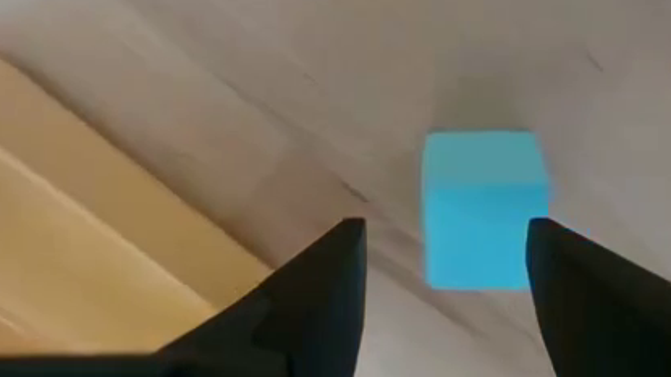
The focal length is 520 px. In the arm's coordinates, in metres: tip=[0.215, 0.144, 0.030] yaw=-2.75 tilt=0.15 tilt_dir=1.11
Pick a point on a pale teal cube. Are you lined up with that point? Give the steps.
Pale teal cube: at (484, 209)
Spot straight below the gripper: (454, 221)
Gap right in the image ~ 0.007 m
Gap up in the image ~ 0.003 m
Image right, in the arm's axes = (cos(yaw), sin(yaw)) = (cos(-2.75), sin(-2.75)) = (-0.924, -0.382)
Image up, in the arm's axes = (-sin(yaw), cos(yaw)) = (0.382, -0.924)
Move = gap right * image right + gap up * image up = 0.007 * (-0.924, -0.382) + 0.003 * (0.382, -0.924) = (-0.005, -0.005) m
New position = tip + move = (0.215, 0.144) + (-0.005, -0.005) = (0.210, 0.139) m
Distance to move = sqrt((-0.005)**2 + (-0.005)**2) = 0.007 m
Lined up (within 0.02 m)? 0.007 < 0.02, so yes
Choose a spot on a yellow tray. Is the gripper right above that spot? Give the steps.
Yellow tray: at (34, 238)
Spot straight below the gripper: (454, 221)
Gap right in the image ~ -0.134 m
Gap up in the image ~ -0.034 m
Image right, in the arm's axes = (cos(yaw), sin(yaw)) = (cos(-2.75), sin(-2.75)) = (-0.924, -0.382)
Image up, in the arm's axes = (-sin(yaw), cos(yaw)) = (0.382, -0.924)
Move = gap right * image right + gap up * image up = -0.134 * (-0.924, -0.382) + (-0.034) * (0.382, -0.924) = (0.111, 0.083) m
New position = tip + move = (0.215, 0.144) + (0.111, 0.083) = (0.326, 0.227) m
Distance to move = sqrt(0.111**2 + 0.083**2) = 0.139 m
Lined up (within 0.02 m)? 0.139 >= 0.02, so no
